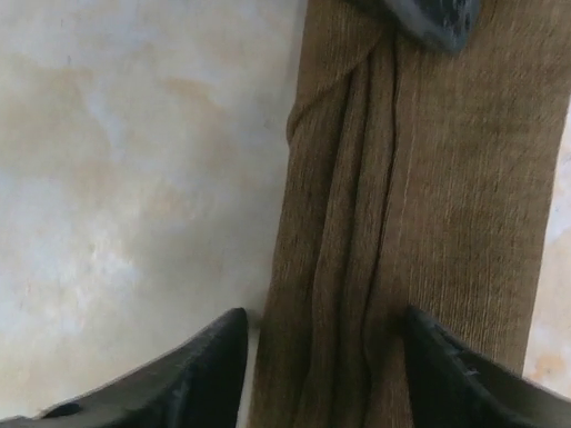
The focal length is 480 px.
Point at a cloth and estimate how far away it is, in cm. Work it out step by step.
Position in the image: (426, 130)
Opposite edges: (280, 227), (539, 264)
Span in the image = √((539 − 280)² + (264 − 227)²) = 262 px
Physical span ≈ 8.2 cm
Depth = focal length × physical span / span in the image = 480 × 8.2 / 262 = 15.0 cm
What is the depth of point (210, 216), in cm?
14.6
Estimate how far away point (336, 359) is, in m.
0.15
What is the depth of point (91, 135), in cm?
13.5
